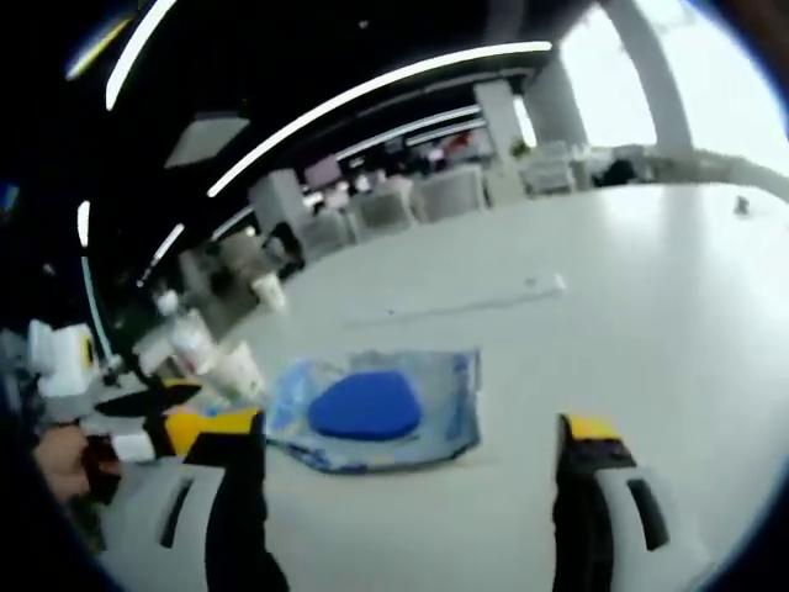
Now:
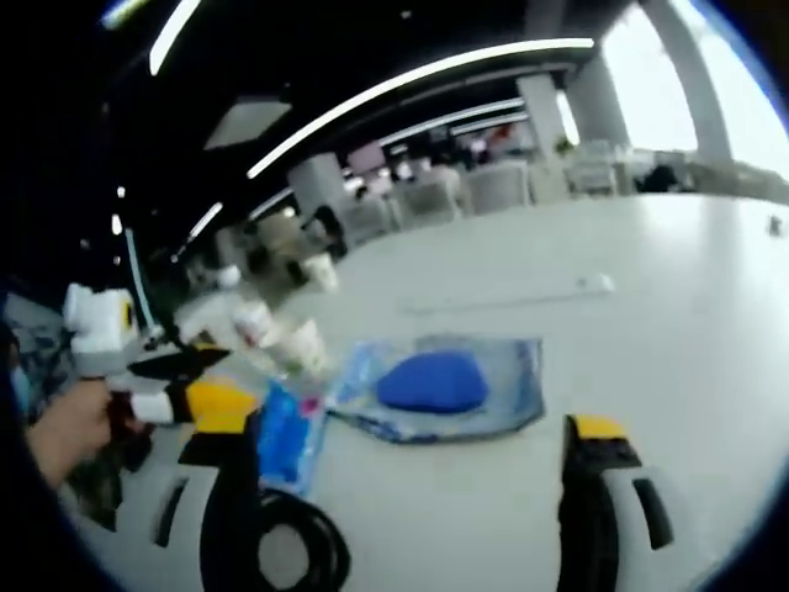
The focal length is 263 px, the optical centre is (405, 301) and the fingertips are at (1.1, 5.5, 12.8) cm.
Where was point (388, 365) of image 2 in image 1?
[322, 386]
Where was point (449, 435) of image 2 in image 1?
[380, 465]
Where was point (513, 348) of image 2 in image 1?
[450, 362]
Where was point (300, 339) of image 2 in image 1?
[233, 363]
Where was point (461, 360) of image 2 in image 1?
[395, 380]
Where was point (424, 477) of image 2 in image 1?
[356, 510]
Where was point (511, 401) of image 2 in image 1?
[444, 425]
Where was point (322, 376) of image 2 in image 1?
[259, 401]
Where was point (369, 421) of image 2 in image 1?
[300, 449]
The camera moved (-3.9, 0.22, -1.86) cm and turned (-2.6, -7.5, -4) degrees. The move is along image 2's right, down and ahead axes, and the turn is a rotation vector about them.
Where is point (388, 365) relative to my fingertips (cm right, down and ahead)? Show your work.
In image 1: (322, 386)
Lens distortion: too large to triangulate
Estimated depth ≈ 28.3 cm
Right of the camera ≈ -1.9 cm
Down from the camera ≈ 7.1 cm
From the fingertips = (right, down, depth) - fingertips = (-1.9, 7.1, 28.3) - (1.1, 5.5, 12.8) = (-3.0, 1.6, 15.5) cm
Is that point where the fingertips would close? no
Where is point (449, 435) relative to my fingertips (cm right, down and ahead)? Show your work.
In image 1: (380, 465)
Lens distortion: too large to triangulate
Estimated depth ≈ 18.4 cm
Right of the camera ≈ 3.4 cm
Down from the camera ≈ 10.5 cm
From the fingertips = (right, down, depth) - fingertips = (3.4, 10.5, 18.4) - (1.1, 5.5, 12.8) = (2.3, 5.0, 5.6) cm
Is that point where the fingertips would close? no
